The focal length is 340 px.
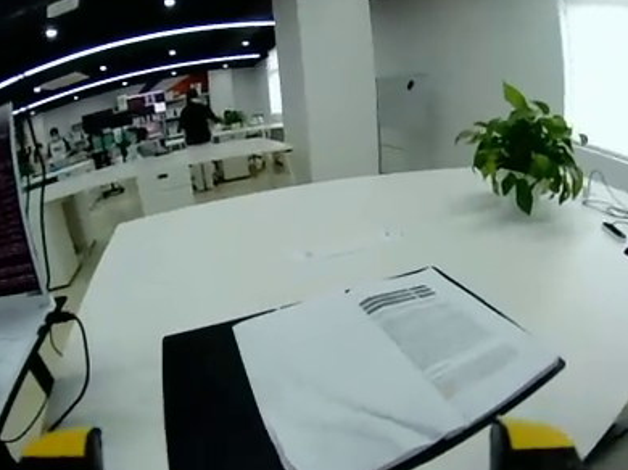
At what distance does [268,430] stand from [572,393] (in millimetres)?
372

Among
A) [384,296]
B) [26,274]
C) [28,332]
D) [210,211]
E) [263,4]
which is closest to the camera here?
[28,332]

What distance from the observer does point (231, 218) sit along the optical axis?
97.4cm

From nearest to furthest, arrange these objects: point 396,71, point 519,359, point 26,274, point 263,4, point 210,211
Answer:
point 26,274
point 519,359
point 210,211
point 396,71
point 263,4

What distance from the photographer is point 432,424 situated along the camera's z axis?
28.9cm

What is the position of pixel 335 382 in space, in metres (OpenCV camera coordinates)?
(0.026, 0.168, 0.362)

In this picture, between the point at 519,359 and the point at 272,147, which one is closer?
the point at 519,359

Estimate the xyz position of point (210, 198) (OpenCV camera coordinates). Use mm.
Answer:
(-1332, -488, 4232)

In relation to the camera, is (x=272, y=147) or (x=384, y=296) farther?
(x=272, y=147)

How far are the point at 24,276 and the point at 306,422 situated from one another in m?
0.366

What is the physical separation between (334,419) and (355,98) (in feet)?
10.096

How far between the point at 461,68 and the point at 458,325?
3179mm

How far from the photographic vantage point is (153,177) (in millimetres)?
2210

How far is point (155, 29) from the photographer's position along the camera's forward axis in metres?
3.926

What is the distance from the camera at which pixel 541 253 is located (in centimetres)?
65.0

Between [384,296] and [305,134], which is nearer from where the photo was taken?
[384,296]

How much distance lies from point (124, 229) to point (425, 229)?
90.2 cm

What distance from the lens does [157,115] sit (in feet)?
15.026

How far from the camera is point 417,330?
0.430m

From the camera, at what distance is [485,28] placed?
2.375 metres

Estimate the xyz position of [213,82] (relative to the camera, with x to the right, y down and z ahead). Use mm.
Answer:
(-2031, -3224, 6358)

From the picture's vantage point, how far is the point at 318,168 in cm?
305.0

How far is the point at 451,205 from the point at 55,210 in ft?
8.865
